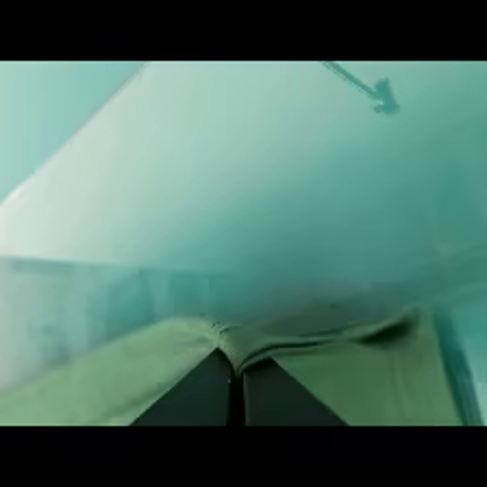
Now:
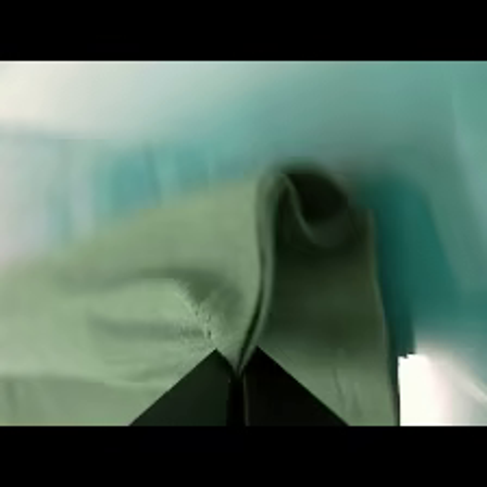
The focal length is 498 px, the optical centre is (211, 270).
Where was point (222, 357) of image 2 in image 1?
on the gripper
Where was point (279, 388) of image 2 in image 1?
on the gripper
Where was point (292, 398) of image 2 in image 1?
on the gripper
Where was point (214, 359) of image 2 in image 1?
on the gripper
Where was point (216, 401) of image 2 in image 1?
on the gripper
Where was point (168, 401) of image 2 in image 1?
on the gripper
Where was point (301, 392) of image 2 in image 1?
on the gripper
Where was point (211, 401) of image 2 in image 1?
on the gripper
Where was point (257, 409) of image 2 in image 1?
on the gripper
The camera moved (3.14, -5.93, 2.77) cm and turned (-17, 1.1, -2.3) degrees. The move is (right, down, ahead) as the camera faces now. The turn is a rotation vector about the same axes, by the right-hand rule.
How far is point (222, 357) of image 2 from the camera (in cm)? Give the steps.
Match in image 1: it moves with the camera, so can't triangulate
Depth: about 14.5 cm
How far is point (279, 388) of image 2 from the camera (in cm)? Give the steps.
Match in image 1: it moves with the camera, so can't triangulate
Depth: about 12.4 cm
